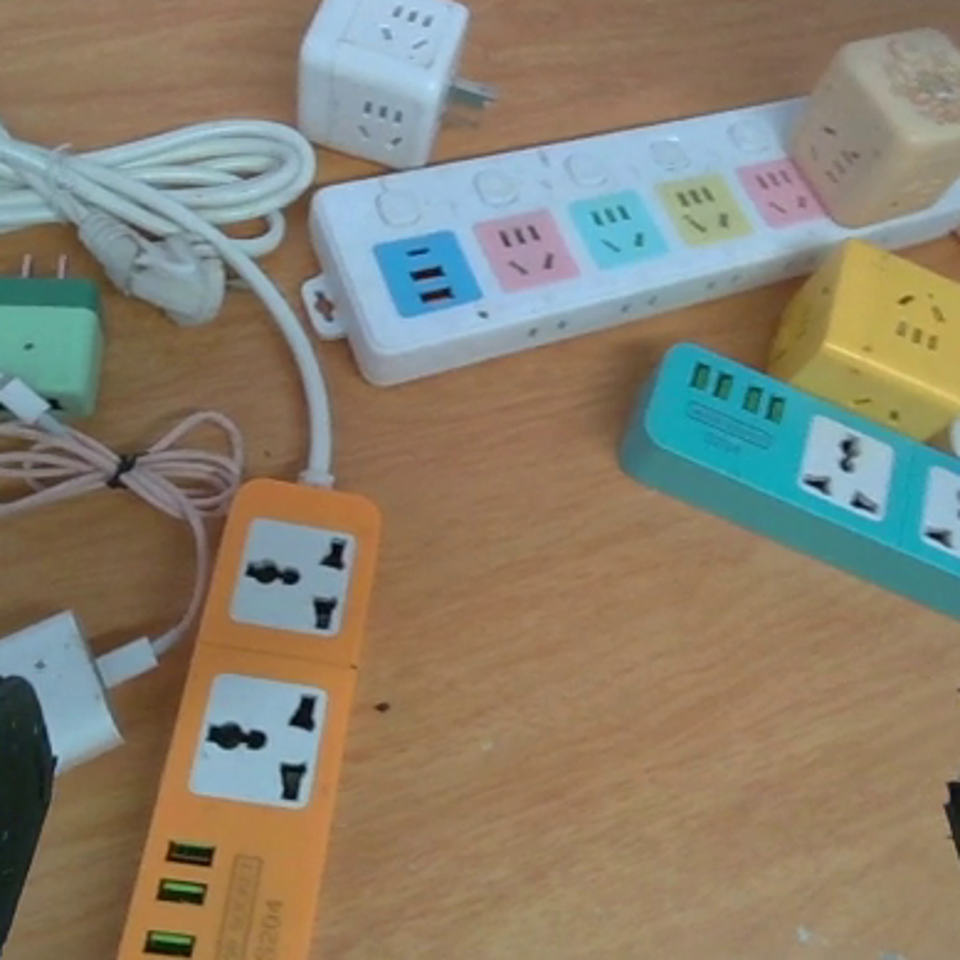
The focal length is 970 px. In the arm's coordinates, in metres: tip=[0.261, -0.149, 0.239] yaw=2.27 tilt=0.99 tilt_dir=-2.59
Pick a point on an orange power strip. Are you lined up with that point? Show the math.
Orange power strip: at (225, 902)
Spot straight below the gripper: (331, 868)
Gap right in the picture ≈ -0.030 m
Gap up in the picture ≈ -0.010 m
Picture right, in the arm's axes = (cos(yaw), sin(yaw)) = (cos(2.27), sin(2.27)) = (-0.644, 0.765)
Picture up, in the arm's axes = (-sin(yaw), cos(yaw)) = (-0.765, -0.644)
Move = gap right · picture right + gap up · picture up = -0.030 · (-0.644, 0.765) + (-0.010) · (-0.765, -0.644) = (0.027, -0.017) m
New position = tip + move = (0.261, -0.149) + (0.027, -0.017) = (0.288, -0.166) m
Length of the move = √(0.027² + (-0.017)²) = 0.032 m
Lined up (within 0.02 m)? 0.032 ≥ 0.02, so no
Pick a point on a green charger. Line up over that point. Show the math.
Green charger: at (33, 329)
Spot straight below the gripper: (331, 868)
Gap right in the picture ≈ -0.118 m
Gap up in the picture ≈ 0.161 m
Picture right, in the arm's axes = (cos(yaw), sin(yaw)) = (cos(2.27), sin(2.27)) = (-0.644, 0.765)
Picture up, in the arm's axes = (-sin(yaw), cos(yaw)) = (-0.765, -0.644)
Move = gap right · picture right + gap up · picture up = -0.118 · (-0.644, 0.765) + 0.161 · (-0.765, -0.644) = (-0.047, -0.194) m
New position = tip + move = (0.261, -0.149) + (-0.047, -0.194) = (0.214, -0.343) m
Length of the move = √((-0.047)² + (-0.194)²) = 0.200 m
Lined up before moving (within 0.02 m)? 0.200 ≥ 0.02, so no
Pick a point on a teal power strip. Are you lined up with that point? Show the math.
Teal power strip: at (724, 435)
Spot straight below the gripper: (331, 868)
Gap right in the picture ≈ 0.129 m
Gap up in the picture ≈ 0.145 m
Picture right, in the arm's axes = (cos(yaw), sin(yaw)) = (cos(2.27), sin(2.27)) = (-0.644, 0.765)
Picture up, in the arm's axes = (-sin(yaw), cos(yaw)) = (-0.765, -0.644)
Move = gap right · picture right + gap up · picture up = 0.129 · (-0.644, 0.765) + 0.145 · (-0.765, -0.644) = (-0.194, 0.005) m
New position = tip + move = (0.261, -0.149) + (-0.194, 0.005) = (0.067, -0.144) m
Length of the move = √((-0.194)² + 0.005²) = 0.194 m
Lined up (within 0.02 m)? 0.194 ≥ 0.02, so no
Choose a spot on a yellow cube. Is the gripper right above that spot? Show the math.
Yellow cube: at (877, 336)
Spot straight below the gripper: (331, 868)
Gap right in the picture ≈ 0.179 m
Gap up in the picture ≈ 0.177 m
Picture right, in the arm's axes = (cos(yaw), sin(yaw)) = (cos(2.27), sin(2.27)) = (-0.644, 0.765)
Picture up, in the arm's axes = (-sin(yaw), cos(yaw)) = (-0.765, -0.644)
Move = gap right · picture right + gap up · picture up = 0.179 · (-0.644, 0.765) + 0.177 · (-0.765, -0.644) = (-0.251, 0.023) m
New position = tip + move = (0.261, -0.149) + (-0.251, 0.023) = (0.010, -0.126) m
Length of the move = √((-0.251)² + 0.023²) = 0.252 m
Lined up (within 0.02 m)? 0.252 ≥ 0.02, so no
